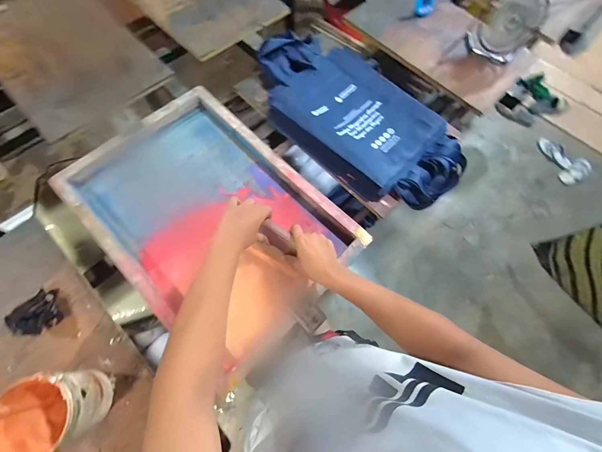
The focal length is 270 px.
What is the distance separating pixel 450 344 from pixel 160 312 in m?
0.54

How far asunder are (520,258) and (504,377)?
160.2cm

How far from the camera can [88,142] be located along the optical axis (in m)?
1.93

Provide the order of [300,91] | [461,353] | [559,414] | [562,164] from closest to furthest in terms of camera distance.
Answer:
1. [559,414]
2. [461,353]
3. [300,91]
4. [562,164]

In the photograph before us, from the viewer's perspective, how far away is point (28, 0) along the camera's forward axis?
3.171ft

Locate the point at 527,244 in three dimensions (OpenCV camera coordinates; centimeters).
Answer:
(127.9, 10.3, 149.8)

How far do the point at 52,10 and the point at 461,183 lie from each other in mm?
2193

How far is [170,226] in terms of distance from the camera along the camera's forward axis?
66.6 cm

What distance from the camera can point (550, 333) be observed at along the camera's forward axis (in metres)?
1.60

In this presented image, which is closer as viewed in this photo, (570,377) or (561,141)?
(570,377)

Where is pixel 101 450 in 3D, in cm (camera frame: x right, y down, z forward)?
(-37.3, 42.1, 49.7)

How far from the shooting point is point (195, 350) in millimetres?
310

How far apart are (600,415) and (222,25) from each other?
1.29 meters

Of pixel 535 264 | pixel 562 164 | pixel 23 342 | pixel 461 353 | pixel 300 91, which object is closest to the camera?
pixel 461 353

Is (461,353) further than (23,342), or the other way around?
(23,342)

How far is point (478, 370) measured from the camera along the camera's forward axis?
0.36 metres

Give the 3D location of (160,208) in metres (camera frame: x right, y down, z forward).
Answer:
(-0.361, -0.045, 0.681)

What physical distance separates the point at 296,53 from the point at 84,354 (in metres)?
0.93

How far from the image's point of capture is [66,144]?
1.86 meters

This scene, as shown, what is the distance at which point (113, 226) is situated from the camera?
653 millimetres

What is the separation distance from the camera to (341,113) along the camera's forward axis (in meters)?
0.76

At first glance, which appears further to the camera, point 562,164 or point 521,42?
point 562,164

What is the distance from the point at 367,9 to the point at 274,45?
0.57m
